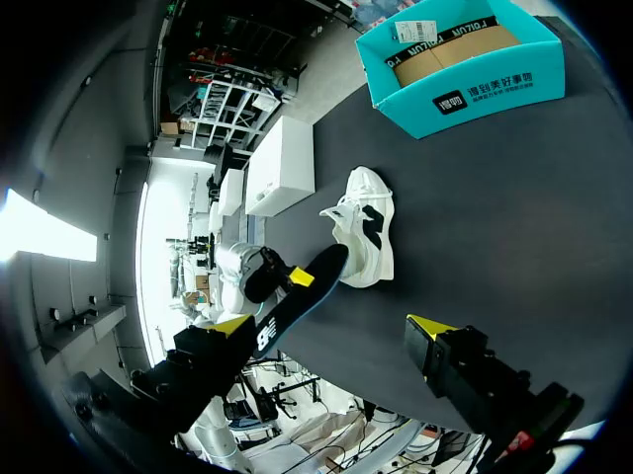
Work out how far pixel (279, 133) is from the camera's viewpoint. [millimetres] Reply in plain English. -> From the lens, pixel (279, 133) is about 663 mm away.
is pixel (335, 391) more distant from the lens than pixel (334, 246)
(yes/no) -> Yes
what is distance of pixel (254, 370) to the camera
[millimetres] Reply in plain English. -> From the viewpoint of this photo, pixel (254, 370) is 3603 mm away.
